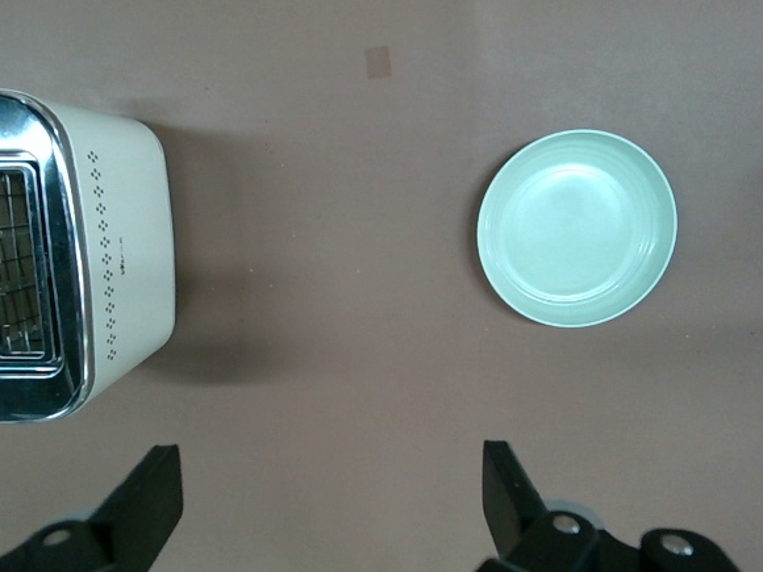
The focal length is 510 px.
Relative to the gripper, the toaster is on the left.
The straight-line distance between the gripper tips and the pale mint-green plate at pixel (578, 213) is 438 mm.
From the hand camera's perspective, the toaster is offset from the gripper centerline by 30 mm up.
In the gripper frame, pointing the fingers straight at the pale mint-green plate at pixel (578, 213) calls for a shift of 226 mm right and 80 mm up.
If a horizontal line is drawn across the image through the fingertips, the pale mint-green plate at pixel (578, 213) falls above it.
